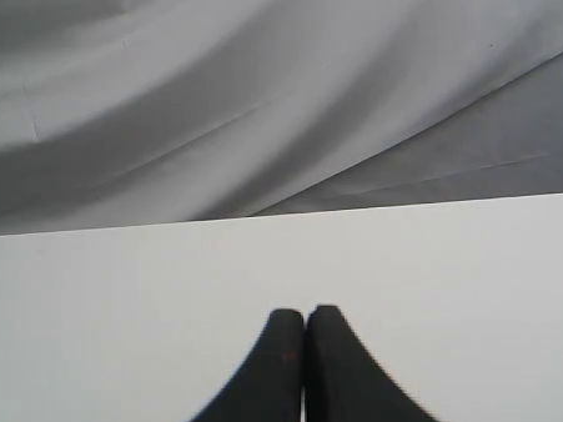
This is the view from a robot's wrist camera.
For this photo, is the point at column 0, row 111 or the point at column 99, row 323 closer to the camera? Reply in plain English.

The point at column 99, row 323 is in front.

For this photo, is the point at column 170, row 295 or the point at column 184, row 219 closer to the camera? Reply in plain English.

The point at column 170, row 295 is in front.

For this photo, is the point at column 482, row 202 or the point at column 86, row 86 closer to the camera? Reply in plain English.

The point at column 482, row 202 is in front.

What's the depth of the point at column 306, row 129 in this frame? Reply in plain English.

It's roughly 117.1 centimetres from the lens.

